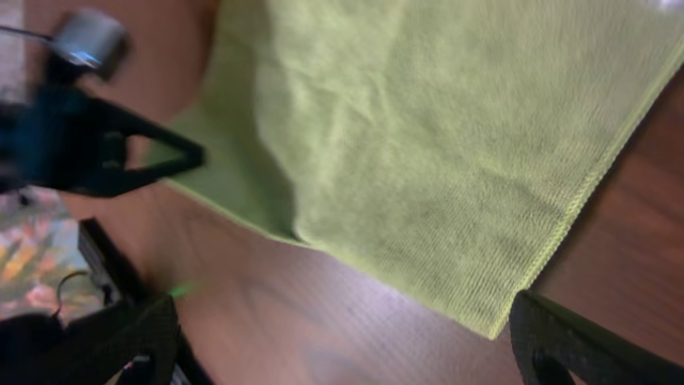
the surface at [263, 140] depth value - 0.295 metres
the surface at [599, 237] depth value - 0.166 metres
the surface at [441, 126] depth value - 0.204 metres
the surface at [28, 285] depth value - 1.288 metres
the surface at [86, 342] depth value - 0.068 metres
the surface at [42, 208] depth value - 1.159 metres
